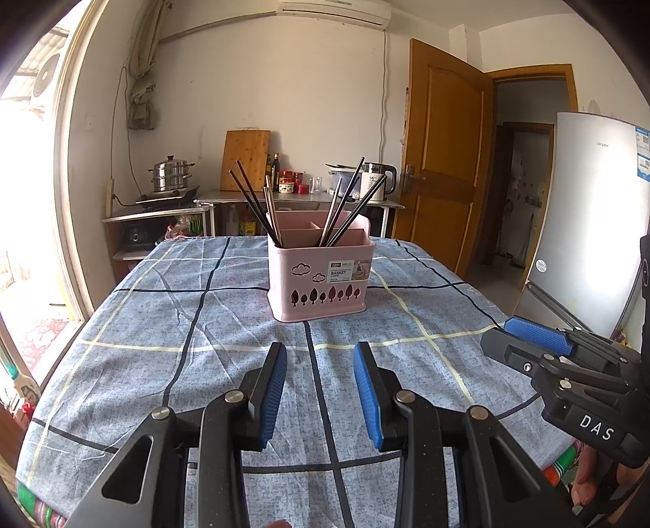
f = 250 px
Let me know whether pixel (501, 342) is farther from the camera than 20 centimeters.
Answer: Nope
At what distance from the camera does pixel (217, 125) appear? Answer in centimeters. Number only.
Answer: 137
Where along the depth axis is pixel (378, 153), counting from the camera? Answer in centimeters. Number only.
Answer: 165
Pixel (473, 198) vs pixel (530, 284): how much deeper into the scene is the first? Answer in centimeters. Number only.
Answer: 78
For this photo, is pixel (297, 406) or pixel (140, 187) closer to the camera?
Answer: pixel (297, 406)
